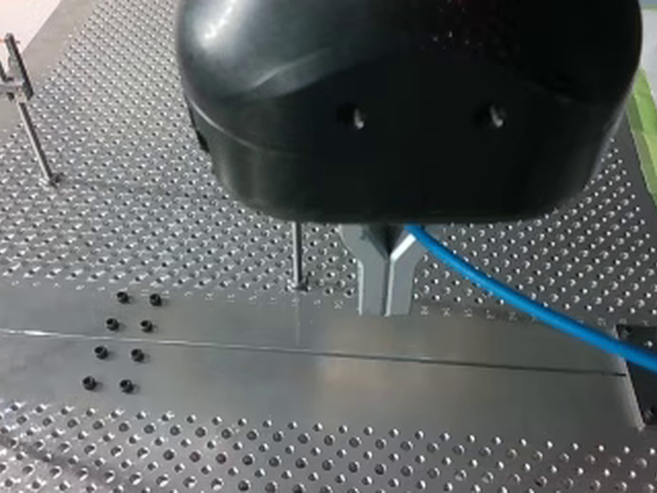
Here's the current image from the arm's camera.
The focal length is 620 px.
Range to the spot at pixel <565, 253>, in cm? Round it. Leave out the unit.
63
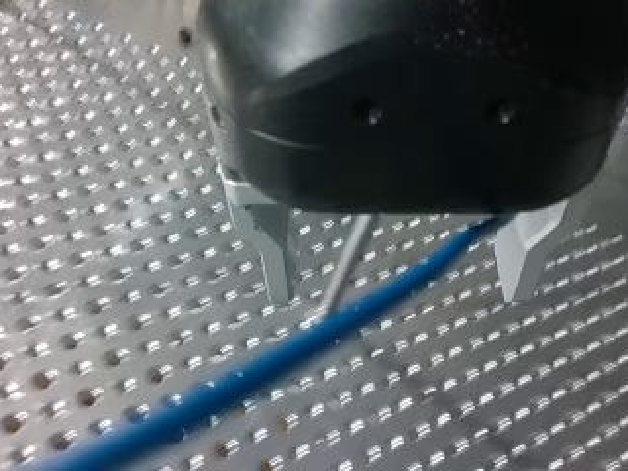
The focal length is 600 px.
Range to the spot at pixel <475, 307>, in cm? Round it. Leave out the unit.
33
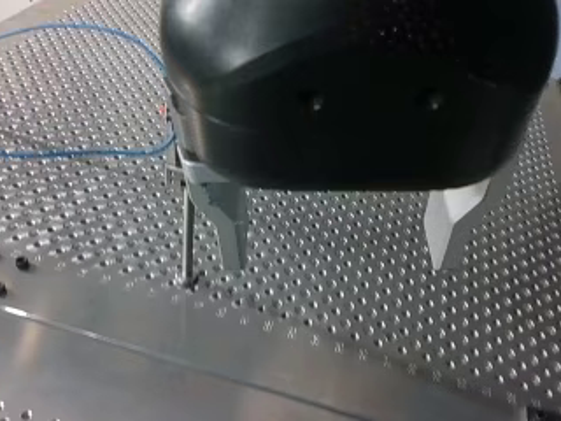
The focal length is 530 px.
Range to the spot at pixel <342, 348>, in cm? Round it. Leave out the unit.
43
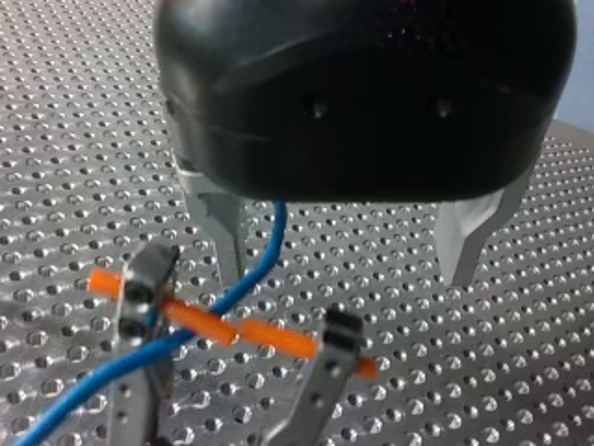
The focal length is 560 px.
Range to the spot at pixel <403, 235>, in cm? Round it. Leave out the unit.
41
